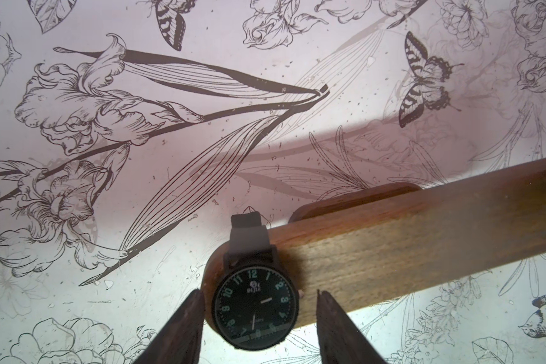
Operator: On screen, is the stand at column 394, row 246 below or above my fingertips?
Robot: Above
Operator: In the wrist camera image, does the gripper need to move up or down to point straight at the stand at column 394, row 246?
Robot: Up
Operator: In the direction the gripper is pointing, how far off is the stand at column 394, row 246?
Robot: 23 mm
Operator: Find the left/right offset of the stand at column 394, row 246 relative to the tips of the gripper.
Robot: Right: 70 mm
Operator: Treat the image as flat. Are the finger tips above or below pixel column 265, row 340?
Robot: Above
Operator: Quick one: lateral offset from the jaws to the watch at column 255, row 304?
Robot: Left: 3 mm
